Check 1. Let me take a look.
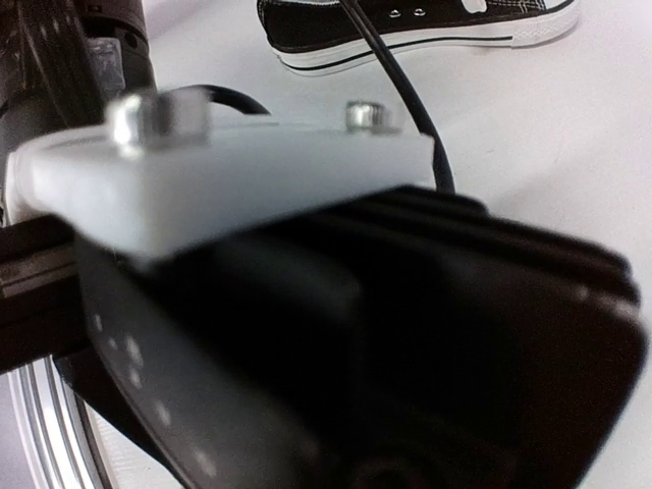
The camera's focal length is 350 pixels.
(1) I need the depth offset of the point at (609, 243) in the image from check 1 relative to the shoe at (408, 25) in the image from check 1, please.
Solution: -4.2 centimetres
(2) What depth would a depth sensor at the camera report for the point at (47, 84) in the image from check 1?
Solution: 6.3 centimetres
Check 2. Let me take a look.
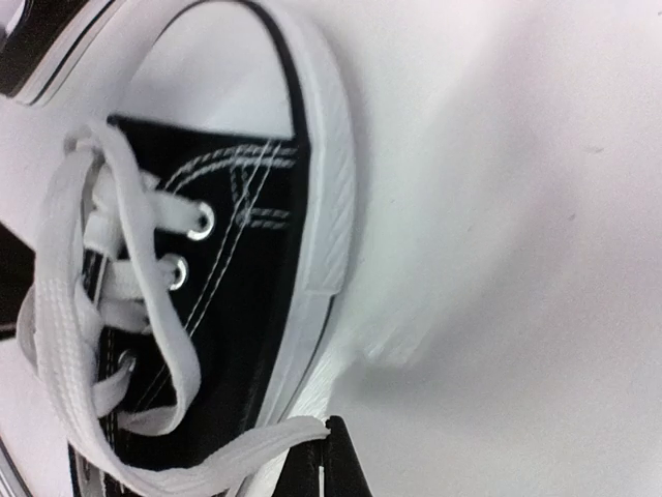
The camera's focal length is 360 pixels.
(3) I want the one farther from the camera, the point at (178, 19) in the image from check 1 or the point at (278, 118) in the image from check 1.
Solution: the point at (178, 19) in the image from check 1
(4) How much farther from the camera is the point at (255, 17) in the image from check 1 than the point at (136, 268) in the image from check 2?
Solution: 20.3 centimetres
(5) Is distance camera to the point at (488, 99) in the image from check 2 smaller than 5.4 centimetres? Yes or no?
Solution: no
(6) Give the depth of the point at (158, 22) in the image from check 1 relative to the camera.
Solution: 32.0 centimetres
